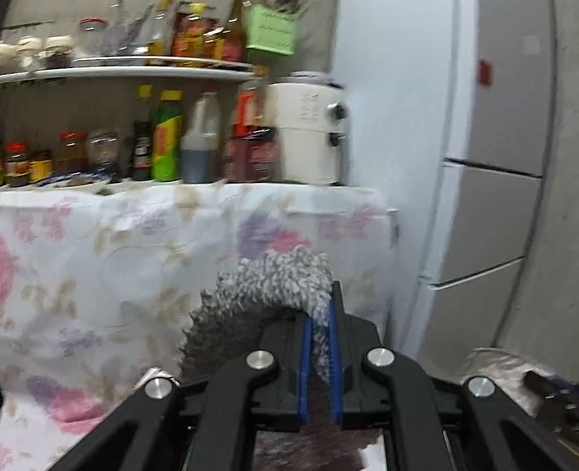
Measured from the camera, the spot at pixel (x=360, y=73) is 81 centimeters away.
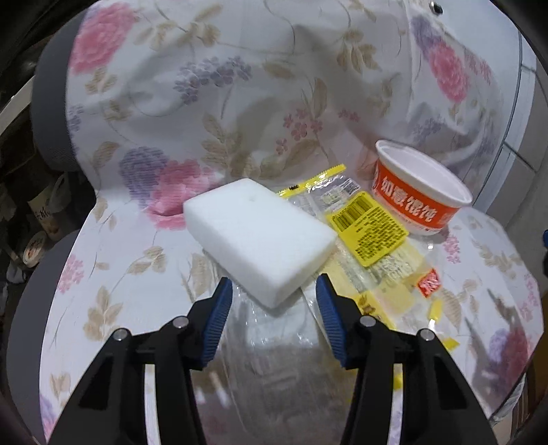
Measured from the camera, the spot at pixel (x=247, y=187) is 18 centimeters away.
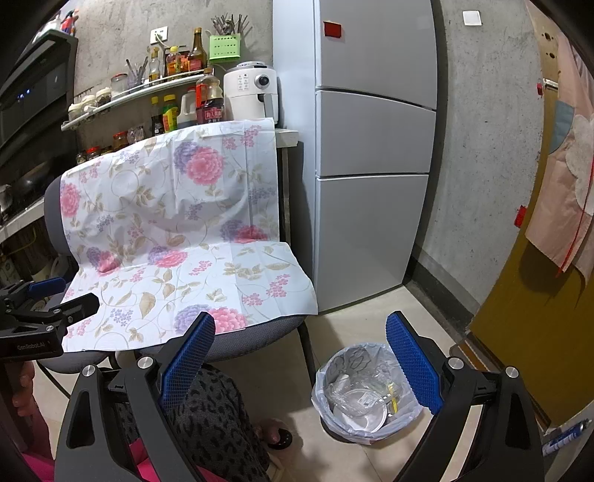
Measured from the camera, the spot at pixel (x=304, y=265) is 93 centimeters away.
